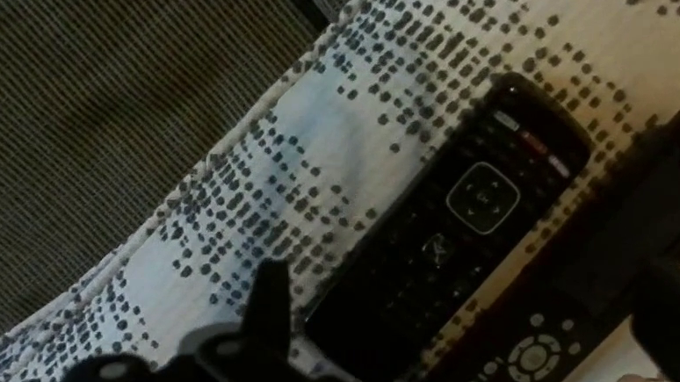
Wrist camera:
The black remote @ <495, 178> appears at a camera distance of 11 inches.
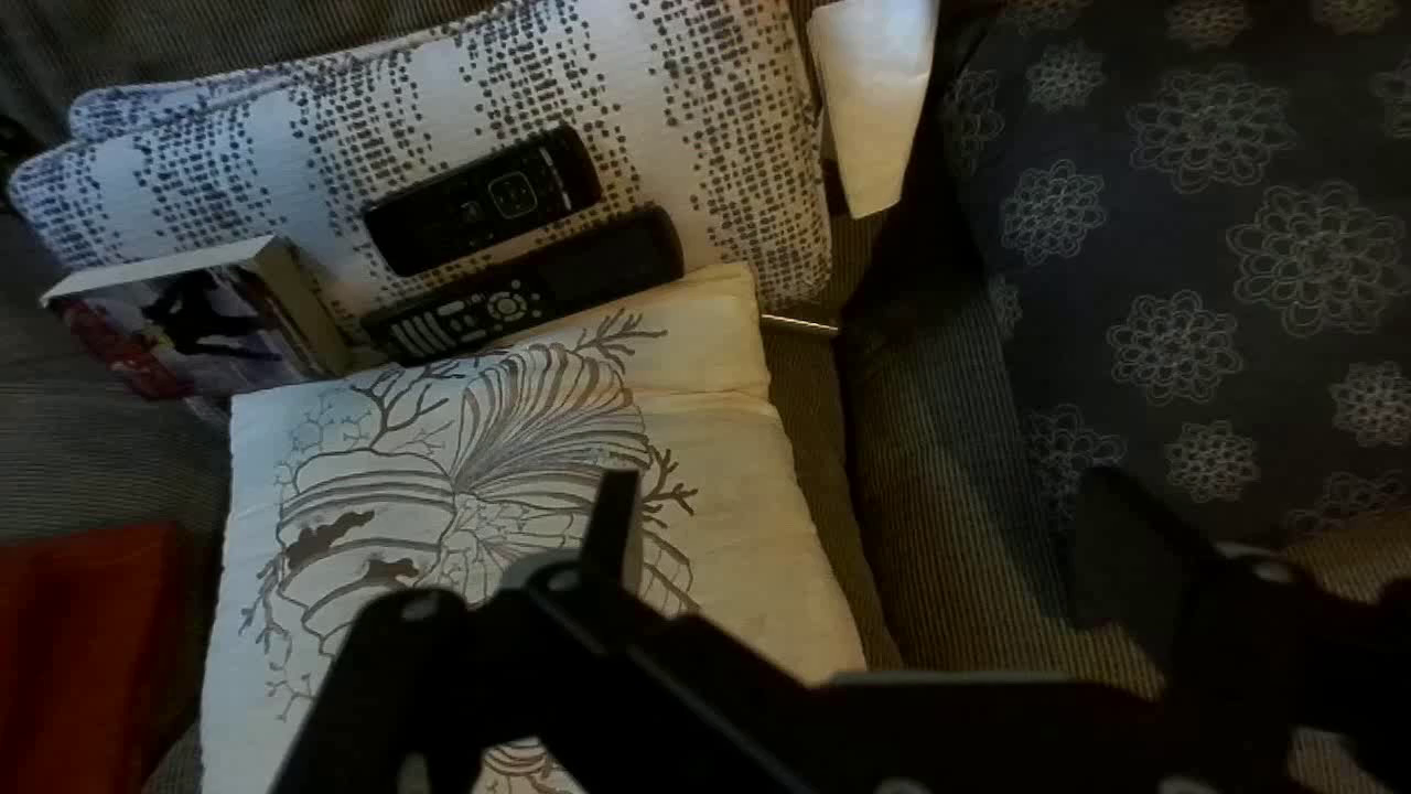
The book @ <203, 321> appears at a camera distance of 22 inches.
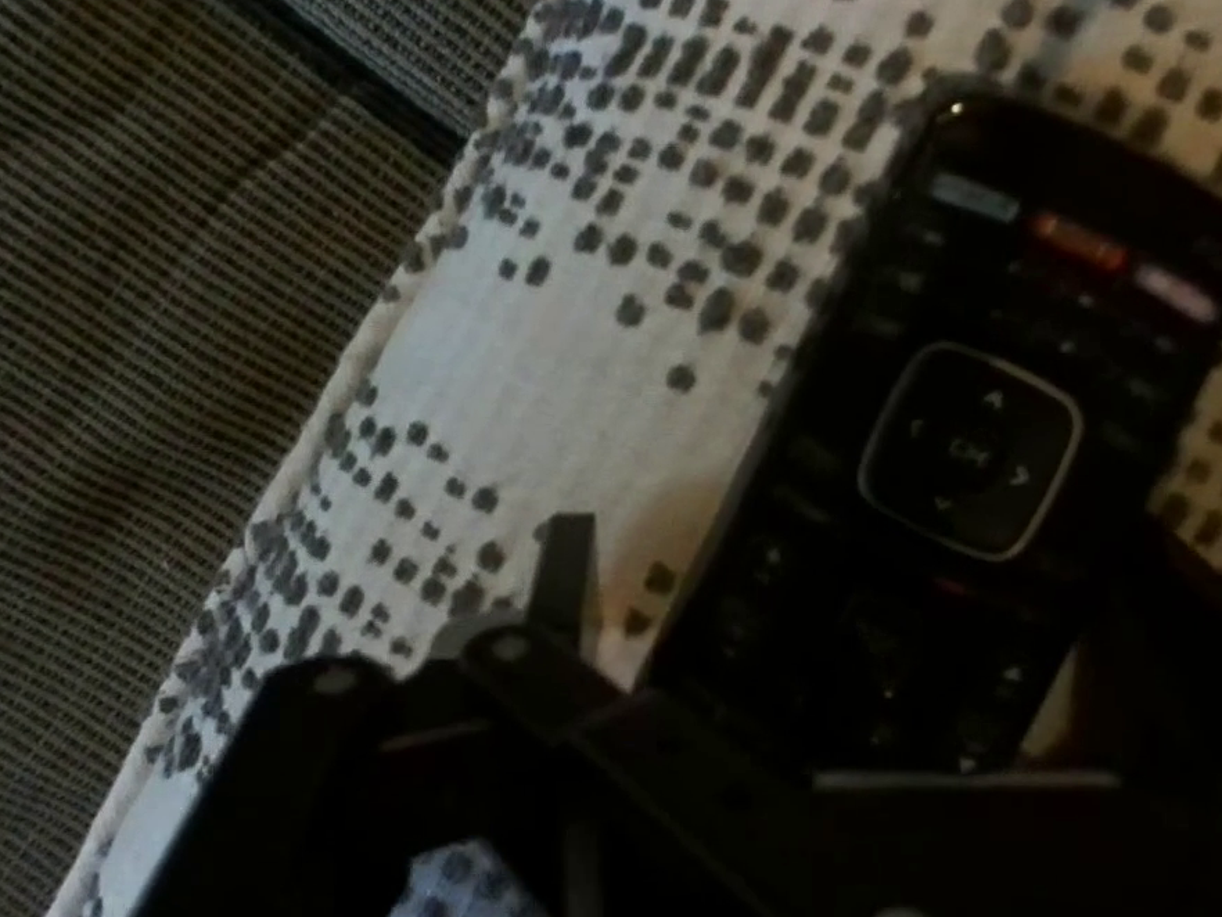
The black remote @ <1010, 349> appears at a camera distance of 5 inches.
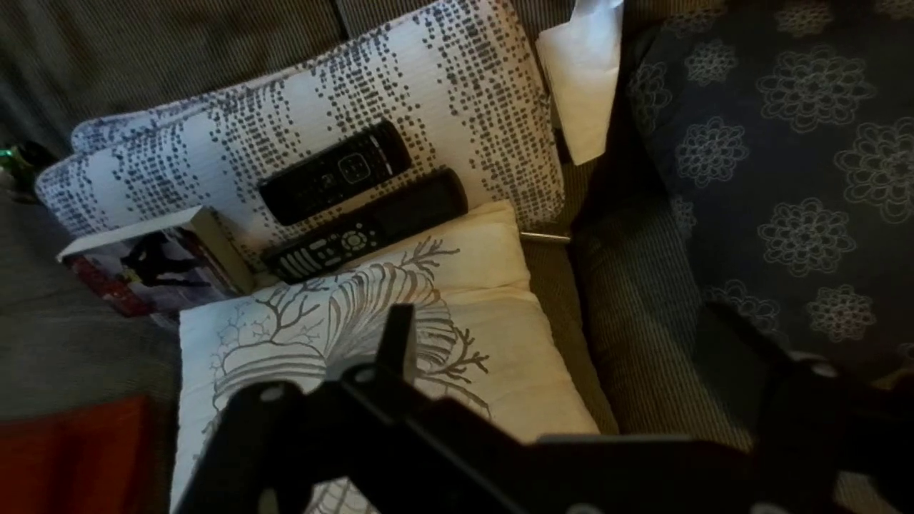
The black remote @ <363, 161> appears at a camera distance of 20 inches.
